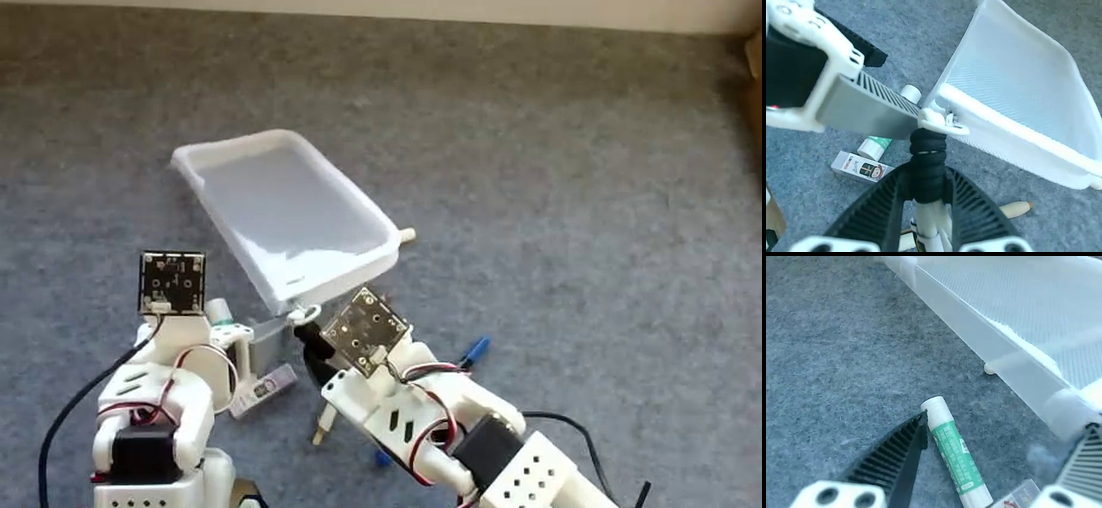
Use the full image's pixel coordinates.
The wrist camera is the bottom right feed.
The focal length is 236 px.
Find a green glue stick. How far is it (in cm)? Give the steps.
Location: (952, 452)
Edge pixels: (943, 459), (967, 448)
Span in pixels = sqrt((967 - 943)^2 + (459 - 448)^2) = 26 px
True span ≈ 1.9 cm
Depth = focal length * true span / span in pixels = 236 * 1.9 / 26 = 17.2 cm
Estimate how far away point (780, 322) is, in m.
0.239
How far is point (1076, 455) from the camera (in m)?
0.078
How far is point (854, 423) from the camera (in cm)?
19.5
